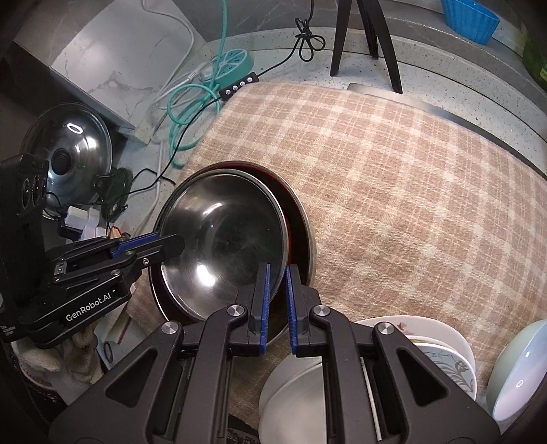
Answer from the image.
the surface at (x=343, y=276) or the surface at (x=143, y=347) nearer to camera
The surface at (x=143, y=347)
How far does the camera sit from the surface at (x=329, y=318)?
7.3 cm
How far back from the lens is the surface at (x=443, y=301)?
13.1 cm
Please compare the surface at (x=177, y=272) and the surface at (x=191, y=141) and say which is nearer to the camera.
The surface at (x=177, y=272)
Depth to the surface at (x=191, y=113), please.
33.9 cm
